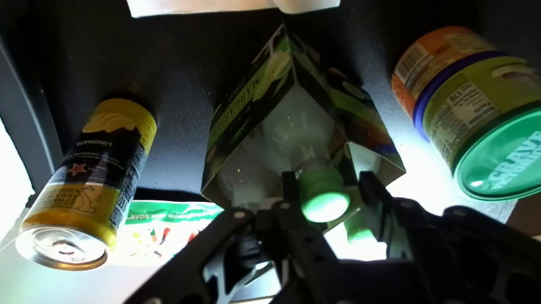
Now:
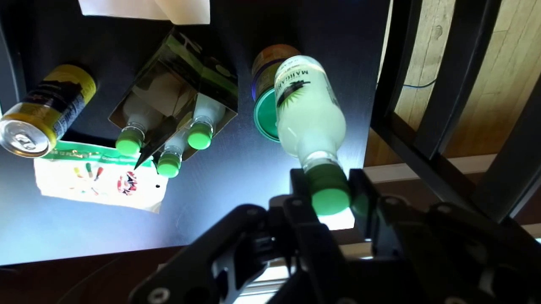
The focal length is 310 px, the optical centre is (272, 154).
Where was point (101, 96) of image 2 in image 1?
[163, 136]
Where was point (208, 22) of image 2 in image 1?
[337, 3]
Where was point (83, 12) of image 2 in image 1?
[134, 13]
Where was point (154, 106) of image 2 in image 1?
[278, 167]
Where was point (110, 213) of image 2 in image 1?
hidden
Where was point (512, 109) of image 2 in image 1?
out of view
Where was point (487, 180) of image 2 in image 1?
out of view
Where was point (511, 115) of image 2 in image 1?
out of view
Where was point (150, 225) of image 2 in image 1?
hidden
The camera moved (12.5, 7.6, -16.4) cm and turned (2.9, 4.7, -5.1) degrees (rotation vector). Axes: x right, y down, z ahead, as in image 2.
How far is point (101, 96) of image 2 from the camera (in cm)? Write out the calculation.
Match in image 1: (163, 136)
Lens distortion: small
Corrected for the turn = (163, 136) rotated by (-2.9, -4.7, 5.1) degrees = (135, 140)
Disparity in y = 140 − 96 = 44 px
Pixels from centre = 140 − 154 = -14 px
Depth = (focal length × move down − pixels from centre × move ahead) / disparity = (310 × 7.6 − (-14) × (-16.4)) / 44 = (2356 − 229.6) / 44 = 2126.4 / 44 = 48.3 cm
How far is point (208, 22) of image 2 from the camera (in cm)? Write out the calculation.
Match in image 1: (337, 3)
Lens distortion: small
Corrected for the turn = (337, 3) rotated by (-2.9, -4.7, 5.1) degrees = (322, 29)
Disparity in x = 322 − 208 = 114 px
Pixels from centre = 322 − 272 = 50 px
Depth = (focal length × move right − pixels from centre × move ahead) / disparity = (310 × 12.5 − 50 × (-16.4)) / 114 = (3875 − (-820)) / 114 = 4695 / 114 = 41.2 cm
